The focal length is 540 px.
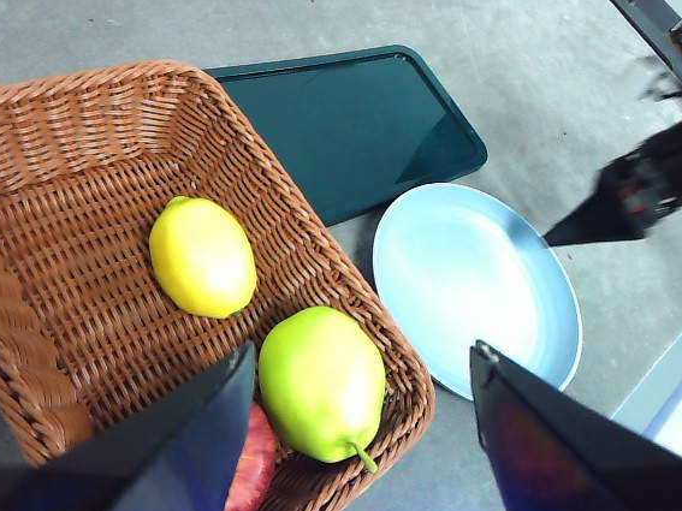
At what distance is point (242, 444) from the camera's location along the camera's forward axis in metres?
0.10

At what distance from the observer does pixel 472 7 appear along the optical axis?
0.69 meters

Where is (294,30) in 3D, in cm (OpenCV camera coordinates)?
(-4.5, -21.8, 53.0)

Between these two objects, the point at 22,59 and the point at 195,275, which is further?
the point at 22,59

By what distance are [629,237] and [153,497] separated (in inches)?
15.73

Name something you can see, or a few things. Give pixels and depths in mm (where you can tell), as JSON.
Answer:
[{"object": "wicker basket", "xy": [67, 141], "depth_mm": 349}, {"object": "green pear-like fruit", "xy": [321, 381], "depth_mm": 278}, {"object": "lemon", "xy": [201, 255], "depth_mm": 306}, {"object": "tray", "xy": [344, 123], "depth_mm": 488}, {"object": "red apple", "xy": [249, 479]}]

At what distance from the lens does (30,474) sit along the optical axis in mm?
57

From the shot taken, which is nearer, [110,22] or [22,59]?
[22,59]

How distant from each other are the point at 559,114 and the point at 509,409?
632 mm

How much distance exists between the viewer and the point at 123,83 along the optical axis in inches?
13.76

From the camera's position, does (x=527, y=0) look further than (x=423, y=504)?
Yes

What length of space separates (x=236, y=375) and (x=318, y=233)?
24.4 cm

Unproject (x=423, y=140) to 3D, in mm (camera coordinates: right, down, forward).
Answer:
(80, -111, 519)

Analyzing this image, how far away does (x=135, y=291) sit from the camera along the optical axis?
0.34 meters

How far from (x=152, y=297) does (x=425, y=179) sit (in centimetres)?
26.1

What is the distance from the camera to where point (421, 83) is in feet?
1.84

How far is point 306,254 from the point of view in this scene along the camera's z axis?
0.35 meters

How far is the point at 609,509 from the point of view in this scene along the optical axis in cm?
6.0
